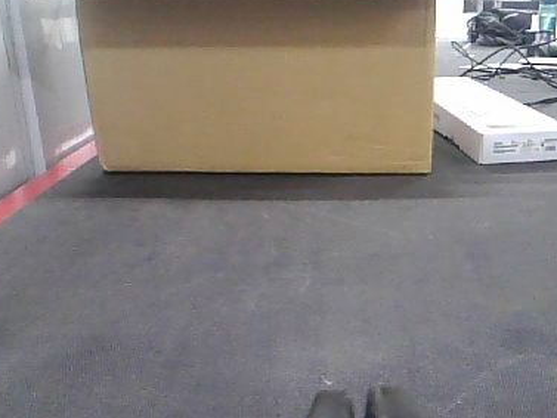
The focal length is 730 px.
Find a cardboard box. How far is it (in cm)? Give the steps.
Pixel: (279, 74)
Endpoints: (86, 76), (432, 76)
Span in pixels = 432 − 86 = 346 px
Physical span ≈ 44.5 cm
Depth = focal length × physical span / span in pixels = 730 × 44.5 / 346 = 93.9 cm
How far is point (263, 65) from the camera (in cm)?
94.2
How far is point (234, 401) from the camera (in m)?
0.467
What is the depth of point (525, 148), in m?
1.053
